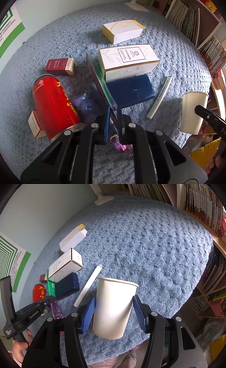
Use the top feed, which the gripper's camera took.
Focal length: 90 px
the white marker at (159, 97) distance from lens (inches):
6.5
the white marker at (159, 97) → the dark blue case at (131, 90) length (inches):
2.7
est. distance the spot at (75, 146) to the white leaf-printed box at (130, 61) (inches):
5.5
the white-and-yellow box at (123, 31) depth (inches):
7.2
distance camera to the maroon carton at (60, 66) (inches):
5.9
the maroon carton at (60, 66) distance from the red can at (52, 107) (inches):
3.7
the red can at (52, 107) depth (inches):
3.6
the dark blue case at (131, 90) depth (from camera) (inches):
6.1
